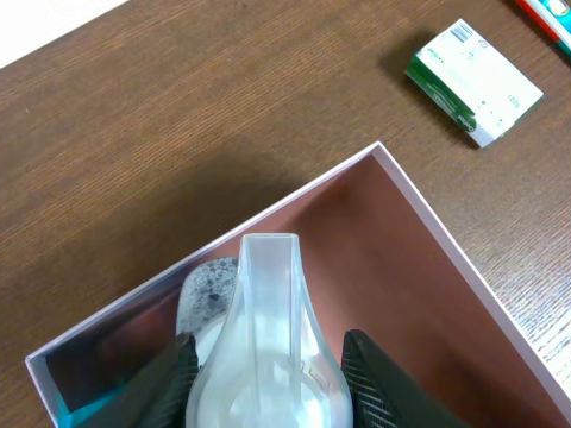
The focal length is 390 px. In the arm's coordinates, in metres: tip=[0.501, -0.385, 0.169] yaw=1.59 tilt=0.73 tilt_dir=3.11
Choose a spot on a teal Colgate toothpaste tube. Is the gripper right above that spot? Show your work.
Teal Colgate toothpaste tube: at (560, 21)
Going straight down, the gripper lands at: (270, 351)
Error right in the picture ≈ 0.242 m
Error up in the picture ≈ 0.245 m
Picture right, in the arm's axes = (cos(yaw), sin(yaw)) = (cos(1.59), sin(1.59)) = (-0.019, 1.000)
Picture up, in the arm's axes = (-sin(yaw), cos(yaw)) = (-1.000, -0.019)
Move = error right × picture right + error up × picture up = 0.242 × (-0.019, 1.000) + 0.245 × (-1.000, -0.019) = (-0.250, 0.237) m
Target = tip + move = (0.501, -0.385) + (-0.250, 0.237) = (0.251, -0.148) m
Distance to move = √((-0.250)² + 0.237²) = 0.344 m
Lined up (within 0.02 m)? 0.344 ≥ 0.02, so no
